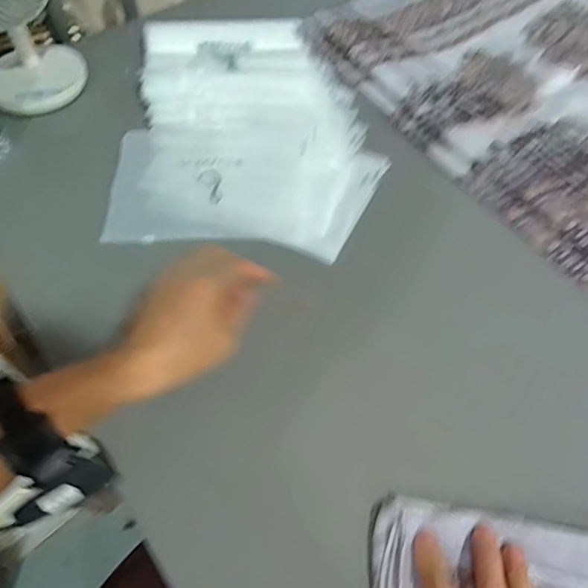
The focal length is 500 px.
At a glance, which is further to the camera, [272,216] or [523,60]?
[523,60]

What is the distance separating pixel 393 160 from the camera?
618 mm

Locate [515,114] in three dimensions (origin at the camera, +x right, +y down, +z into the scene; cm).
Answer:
(28.1, -22.7, 62.9)

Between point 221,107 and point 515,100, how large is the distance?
38.2cm

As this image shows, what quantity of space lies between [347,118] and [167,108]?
0.779ft

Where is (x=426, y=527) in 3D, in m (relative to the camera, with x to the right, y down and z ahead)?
(0.101, 0.179, 0.380)

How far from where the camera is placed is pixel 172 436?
42.5cm

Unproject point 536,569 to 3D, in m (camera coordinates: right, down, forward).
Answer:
(0.177, 0.201, 0.362)

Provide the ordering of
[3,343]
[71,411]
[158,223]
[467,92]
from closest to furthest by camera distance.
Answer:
[71,411] → [3,343] → [158,223] → [467,92]

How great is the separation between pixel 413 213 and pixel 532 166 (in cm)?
15.8

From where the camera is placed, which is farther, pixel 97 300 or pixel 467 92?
pixel 467 92

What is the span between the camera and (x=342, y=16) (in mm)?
761

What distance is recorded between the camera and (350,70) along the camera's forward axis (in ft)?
2.348

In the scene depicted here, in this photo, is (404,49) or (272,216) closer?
(272,216)

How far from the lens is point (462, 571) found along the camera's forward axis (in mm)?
362

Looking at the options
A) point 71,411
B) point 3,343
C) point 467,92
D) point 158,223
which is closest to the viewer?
point 71,411

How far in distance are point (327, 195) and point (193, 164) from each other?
0.163 m

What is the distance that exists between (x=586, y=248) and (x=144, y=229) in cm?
48.4

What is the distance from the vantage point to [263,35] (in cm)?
75.9

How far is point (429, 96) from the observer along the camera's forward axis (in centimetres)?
66.7

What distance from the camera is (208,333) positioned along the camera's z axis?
0.396 m

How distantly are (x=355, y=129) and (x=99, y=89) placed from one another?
14.11 inches

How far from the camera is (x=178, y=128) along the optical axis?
0.630 meters
